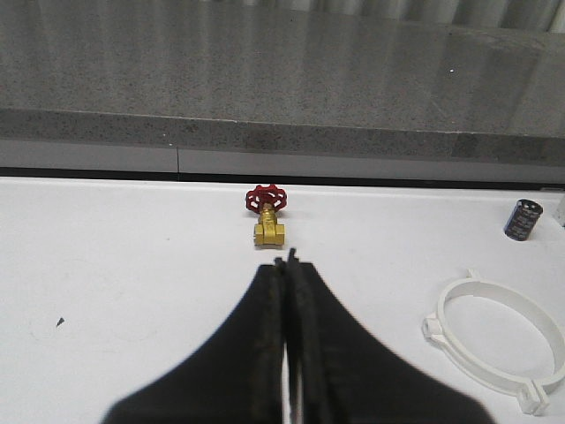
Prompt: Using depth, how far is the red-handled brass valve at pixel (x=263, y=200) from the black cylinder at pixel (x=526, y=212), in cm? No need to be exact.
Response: Somewhere around 32 centimetres.

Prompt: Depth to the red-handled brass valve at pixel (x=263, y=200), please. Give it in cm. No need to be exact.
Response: It's 53 centimetres away.

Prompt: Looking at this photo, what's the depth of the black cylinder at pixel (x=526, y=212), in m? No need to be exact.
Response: I'd estimate 0.53 metres.

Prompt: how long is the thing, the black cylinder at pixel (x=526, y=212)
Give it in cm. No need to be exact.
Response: Around 5 centimetres long.

